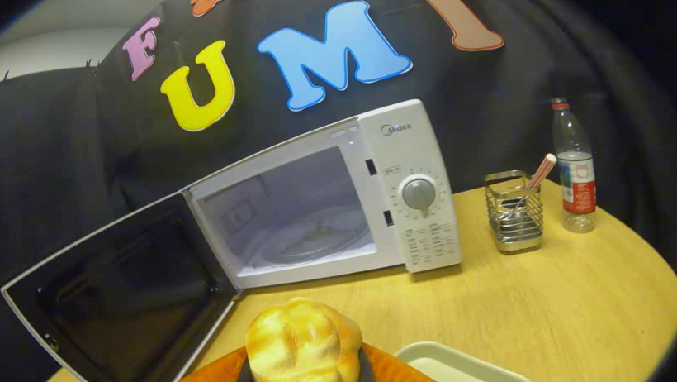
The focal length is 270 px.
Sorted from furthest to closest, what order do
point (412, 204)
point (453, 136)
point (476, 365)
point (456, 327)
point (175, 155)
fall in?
point (175, 155) > point (453, 136) > point (412, 204) > point (456, 327) > point (476, 365)

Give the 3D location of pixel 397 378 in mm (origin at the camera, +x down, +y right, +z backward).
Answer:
(86, 28, -84)

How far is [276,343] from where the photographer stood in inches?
3.91

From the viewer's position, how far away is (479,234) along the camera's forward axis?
1.285 feet

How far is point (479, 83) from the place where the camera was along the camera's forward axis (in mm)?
522

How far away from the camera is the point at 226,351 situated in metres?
0.285

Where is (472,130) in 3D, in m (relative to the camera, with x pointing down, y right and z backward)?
(-0.174, 0.310, -0.562)

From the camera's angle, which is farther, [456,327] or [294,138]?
[294,138]

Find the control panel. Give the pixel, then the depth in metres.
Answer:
(418,190), 0.300 metres

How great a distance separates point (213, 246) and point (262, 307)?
14.7 centimetres

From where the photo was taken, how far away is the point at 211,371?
0.082 m

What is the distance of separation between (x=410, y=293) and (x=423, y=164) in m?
0.180

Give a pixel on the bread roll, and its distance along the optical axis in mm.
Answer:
(304, 360), 94 mm

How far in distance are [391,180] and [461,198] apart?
0.326 metres

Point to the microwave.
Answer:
[333,197]

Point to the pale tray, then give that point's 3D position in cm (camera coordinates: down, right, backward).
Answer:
(472,375), at (17.0, 12.5, -15.8)

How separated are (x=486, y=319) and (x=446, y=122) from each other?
49.2 cm

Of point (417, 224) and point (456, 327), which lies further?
point (417, 224)

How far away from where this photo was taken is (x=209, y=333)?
12.66 inches

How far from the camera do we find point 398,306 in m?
0.294

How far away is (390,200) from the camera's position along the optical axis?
1.030 feet

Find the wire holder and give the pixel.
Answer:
[514,214]
